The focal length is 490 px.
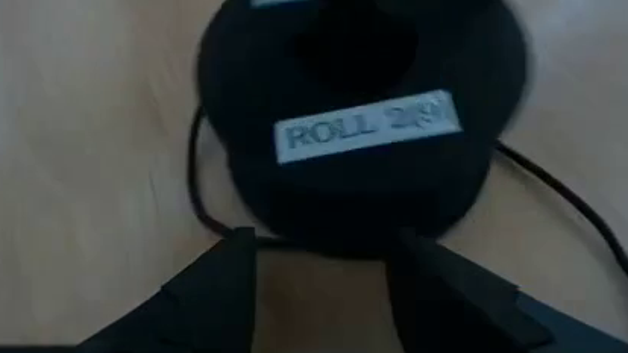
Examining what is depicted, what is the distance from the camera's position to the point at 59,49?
0.520ft

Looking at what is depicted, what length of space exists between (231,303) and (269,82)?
4.5cm

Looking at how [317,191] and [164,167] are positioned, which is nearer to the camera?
[317,191]

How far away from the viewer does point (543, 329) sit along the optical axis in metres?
0.066

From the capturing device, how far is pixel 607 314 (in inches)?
4.16

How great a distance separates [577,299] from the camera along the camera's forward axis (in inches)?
4.23

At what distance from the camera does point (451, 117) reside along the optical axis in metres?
0.091

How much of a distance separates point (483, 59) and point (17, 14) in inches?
6.39

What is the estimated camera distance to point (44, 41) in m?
0.161

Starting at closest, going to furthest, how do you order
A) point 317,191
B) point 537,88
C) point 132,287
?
point 317,191 → point 132,287 → point 537,88

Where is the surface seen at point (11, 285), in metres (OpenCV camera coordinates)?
(-0.072, 0.026, 0.113)

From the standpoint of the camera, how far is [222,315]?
0.223 feet

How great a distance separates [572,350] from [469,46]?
0.059 meters

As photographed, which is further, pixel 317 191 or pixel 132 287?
pixel 132 287

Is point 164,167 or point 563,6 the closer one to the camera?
point 164,167

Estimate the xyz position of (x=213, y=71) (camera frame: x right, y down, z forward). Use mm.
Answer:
(-21, -22, 101)

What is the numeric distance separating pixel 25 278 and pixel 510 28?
4.81 inches

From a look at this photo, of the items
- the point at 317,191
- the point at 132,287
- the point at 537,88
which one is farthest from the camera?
the point at 537,88

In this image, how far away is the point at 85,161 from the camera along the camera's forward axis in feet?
0.434

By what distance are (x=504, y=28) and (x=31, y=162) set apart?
0.124 meters

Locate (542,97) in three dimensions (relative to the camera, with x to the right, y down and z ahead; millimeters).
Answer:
(61, -21, 138)

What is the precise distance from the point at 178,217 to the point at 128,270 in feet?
0.057

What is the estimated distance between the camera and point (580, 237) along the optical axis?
0.377ft
